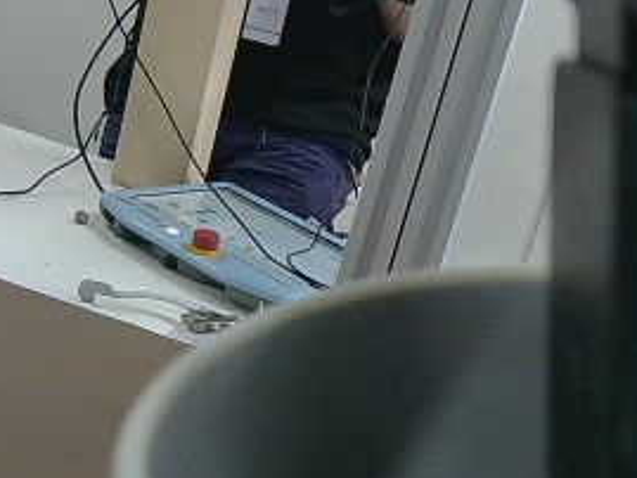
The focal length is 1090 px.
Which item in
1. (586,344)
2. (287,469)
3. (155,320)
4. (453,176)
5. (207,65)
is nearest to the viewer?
(586,344)

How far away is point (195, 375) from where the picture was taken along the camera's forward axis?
118 millimetres

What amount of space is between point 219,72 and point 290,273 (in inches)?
13.37

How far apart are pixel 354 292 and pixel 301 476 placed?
0.076 feet

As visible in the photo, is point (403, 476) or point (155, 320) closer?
point (403, 476)

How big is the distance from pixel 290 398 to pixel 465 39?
0.526 metres

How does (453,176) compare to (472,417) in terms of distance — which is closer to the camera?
(472,417)

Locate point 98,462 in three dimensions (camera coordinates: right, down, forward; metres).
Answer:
(-0.116, 0.119, 0.589)

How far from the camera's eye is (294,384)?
13.0cm

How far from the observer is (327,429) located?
0.134m

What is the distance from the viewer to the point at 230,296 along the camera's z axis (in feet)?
3.636

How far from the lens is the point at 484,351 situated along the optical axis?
13.9 centimetres

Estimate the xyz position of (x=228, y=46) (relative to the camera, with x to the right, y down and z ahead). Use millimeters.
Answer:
(-111, -240, 1382)

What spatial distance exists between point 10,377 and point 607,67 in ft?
2.005

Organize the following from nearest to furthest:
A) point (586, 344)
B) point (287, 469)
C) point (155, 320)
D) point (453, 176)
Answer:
point (586, 344)
point (287, 469)
point (453, 176)
point (155, 320)

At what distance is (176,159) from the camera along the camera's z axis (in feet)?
4.454

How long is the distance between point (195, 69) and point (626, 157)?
4.193 feet

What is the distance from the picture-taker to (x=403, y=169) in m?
0.657

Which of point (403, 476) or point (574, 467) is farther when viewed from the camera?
point (403, 476)

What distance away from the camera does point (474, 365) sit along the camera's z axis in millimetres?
139

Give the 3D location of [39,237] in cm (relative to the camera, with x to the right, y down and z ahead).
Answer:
(-28.8, -0.1, 116.1)

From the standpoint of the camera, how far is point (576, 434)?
94 millimetres

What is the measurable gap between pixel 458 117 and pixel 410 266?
0.318ft
